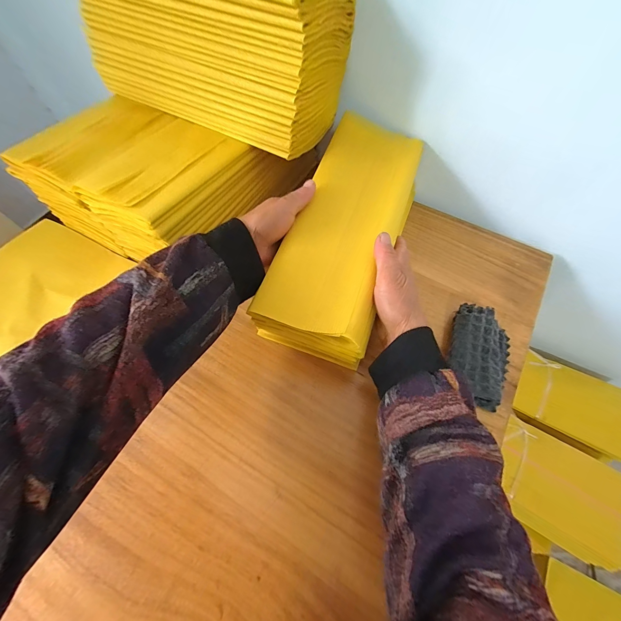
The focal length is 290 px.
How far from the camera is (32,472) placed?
0.157m

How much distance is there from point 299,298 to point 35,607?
0.360m

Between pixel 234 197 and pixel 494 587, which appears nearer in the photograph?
pixel 494 587

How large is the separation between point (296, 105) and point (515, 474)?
1.979 ft

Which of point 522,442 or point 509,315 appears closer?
point 509,315

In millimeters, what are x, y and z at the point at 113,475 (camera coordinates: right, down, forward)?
(-206, 173, 308)

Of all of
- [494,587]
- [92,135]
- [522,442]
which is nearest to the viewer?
[494,587]

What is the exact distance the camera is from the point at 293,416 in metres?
0.336

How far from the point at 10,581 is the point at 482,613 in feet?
0.869

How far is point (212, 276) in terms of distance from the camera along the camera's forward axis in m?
0.261

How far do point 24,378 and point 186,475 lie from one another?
0.197 metres

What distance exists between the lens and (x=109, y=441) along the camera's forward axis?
208mm

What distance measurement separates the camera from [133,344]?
0.668 feet

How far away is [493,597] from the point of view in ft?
0.573

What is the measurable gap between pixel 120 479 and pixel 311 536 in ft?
0.671

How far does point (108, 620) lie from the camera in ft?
0.840

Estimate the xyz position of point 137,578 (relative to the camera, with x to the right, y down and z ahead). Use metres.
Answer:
(-0.158, 0.245, 0.269)

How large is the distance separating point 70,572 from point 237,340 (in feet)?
0.859

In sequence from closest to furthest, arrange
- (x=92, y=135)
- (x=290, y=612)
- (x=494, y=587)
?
1. (x=494, y=587)
2. (x=290, y=612)
3. (x=92, y=135)

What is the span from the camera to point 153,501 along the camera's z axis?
0.298m

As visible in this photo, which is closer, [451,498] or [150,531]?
[451,498]

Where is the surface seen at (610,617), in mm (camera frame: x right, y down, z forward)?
(536, 548, 527)

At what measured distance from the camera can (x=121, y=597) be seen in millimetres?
263
